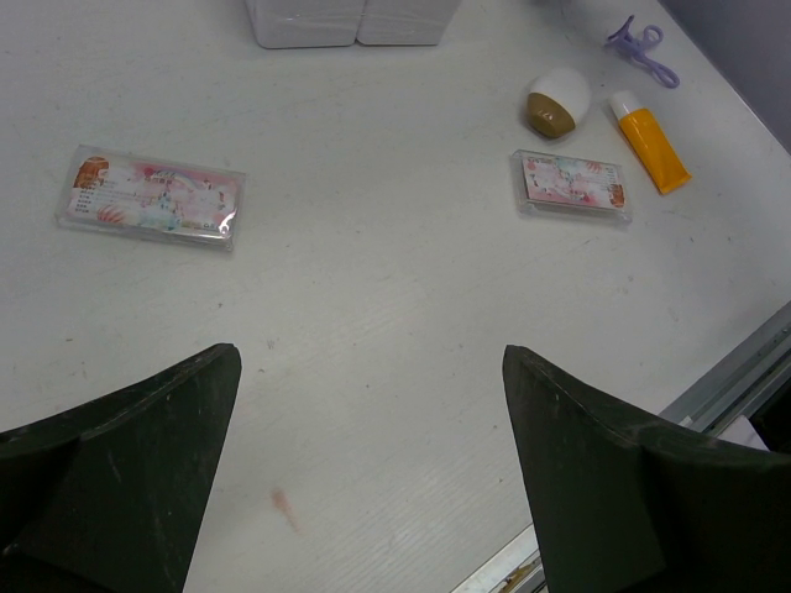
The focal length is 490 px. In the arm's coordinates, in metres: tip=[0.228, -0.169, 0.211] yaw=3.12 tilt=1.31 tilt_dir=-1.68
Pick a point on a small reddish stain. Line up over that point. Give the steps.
Small reddish stain: pixel (284, 504)
Going straight down, the gripper lands at: (296, 440)
Error right in the picture ≈ -0.004 m
Error up in the picture ≈ -0.040 m
Picture right, in the arm's axes = (cos(yaw), sin(yaw)) = (cos(3.12), sin(3.12)) = (-1.000, 0.022)
Picture up, in the arm's axes = (-sin(yaw), cos(yaw)) = (-0.022, -1.000)
Move = error right × picture right + error up × picture up = -0.004 × (-1.000, 0.022) + (-0.040) × (-0.022, -1.000) = (0.005, 0.040) m
Target = tip + move = (0.228, -0.169) + (0.005, 0.040) = (0.233, -0.129) m
Distance to move = √(0.005² + 0.040²) = 0.040 m
Lined up before moving (within 0.02 m)? 0.040 ≥ 0.02, so no
